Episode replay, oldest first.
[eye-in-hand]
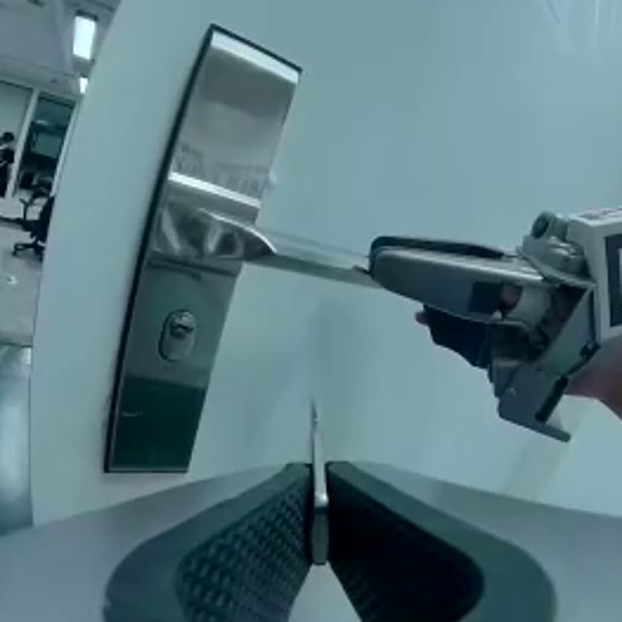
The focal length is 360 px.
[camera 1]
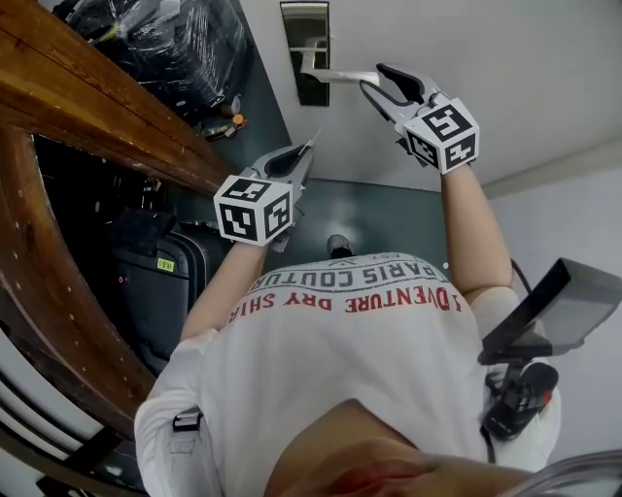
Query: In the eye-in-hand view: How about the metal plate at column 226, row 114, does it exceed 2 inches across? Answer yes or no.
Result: yes
